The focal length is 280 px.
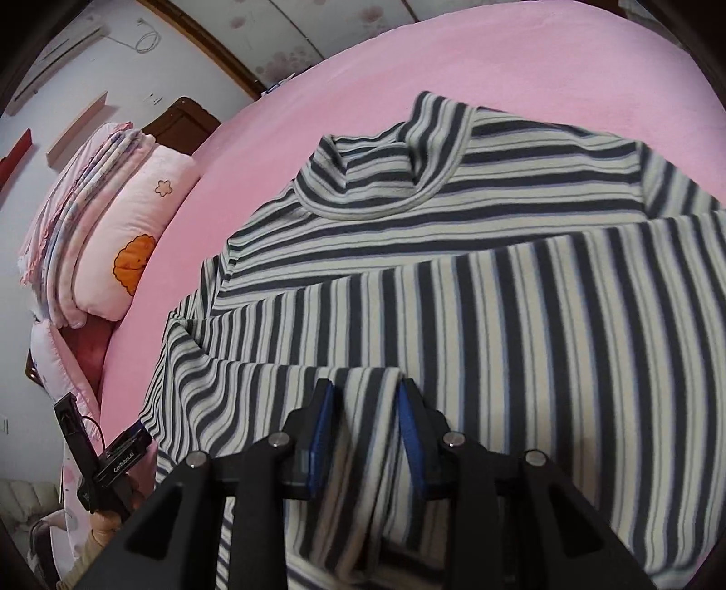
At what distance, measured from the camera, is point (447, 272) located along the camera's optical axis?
12.2 cm

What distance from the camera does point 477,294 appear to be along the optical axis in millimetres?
112

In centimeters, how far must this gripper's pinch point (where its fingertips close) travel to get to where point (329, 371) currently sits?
2.1

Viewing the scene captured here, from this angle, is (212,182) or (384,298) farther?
(212,182)

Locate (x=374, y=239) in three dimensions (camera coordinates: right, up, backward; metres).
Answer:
(0.006, 0.044, -0.161)

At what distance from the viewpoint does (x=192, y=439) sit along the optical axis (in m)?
0.167

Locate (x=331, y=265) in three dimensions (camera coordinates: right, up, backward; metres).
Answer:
(-0.020, 0.030, -0.169)

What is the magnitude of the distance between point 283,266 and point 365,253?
0.071m

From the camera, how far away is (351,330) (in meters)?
0.139

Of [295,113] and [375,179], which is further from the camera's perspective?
[295,113]

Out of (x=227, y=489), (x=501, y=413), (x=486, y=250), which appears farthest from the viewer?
(x=486, y=250)

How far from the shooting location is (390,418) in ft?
0.353

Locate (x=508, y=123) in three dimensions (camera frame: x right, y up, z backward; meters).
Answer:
(0.085, 0.112, -0.118)

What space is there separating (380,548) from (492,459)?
66 millimetres

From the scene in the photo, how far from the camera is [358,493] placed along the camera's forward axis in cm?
9.8

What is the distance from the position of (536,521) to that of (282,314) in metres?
0.163

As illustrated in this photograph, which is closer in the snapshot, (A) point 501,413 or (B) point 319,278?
(A) point 501,413

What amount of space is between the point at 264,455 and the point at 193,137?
6.042ft

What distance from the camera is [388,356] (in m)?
0.122

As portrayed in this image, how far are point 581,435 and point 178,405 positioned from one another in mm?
263

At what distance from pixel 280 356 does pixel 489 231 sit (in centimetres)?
13.2

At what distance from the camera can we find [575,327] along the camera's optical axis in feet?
0.279

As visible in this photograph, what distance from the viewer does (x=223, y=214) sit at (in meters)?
0.365

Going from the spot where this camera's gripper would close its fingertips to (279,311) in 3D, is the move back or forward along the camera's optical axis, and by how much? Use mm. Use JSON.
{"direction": "forward", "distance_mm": 41}

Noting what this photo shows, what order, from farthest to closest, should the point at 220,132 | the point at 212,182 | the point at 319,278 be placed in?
the point at 220,132 > the point at 212,182 > the point at 319,278

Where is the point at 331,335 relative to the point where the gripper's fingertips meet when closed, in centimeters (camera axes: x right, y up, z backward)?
(-1.8, 2.5, -1.4)

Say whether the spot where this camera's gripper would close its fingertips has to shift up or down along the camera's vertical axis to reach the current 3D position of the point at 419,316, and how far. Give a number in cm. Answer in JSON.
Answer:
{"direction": "up", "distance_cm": 3.5}
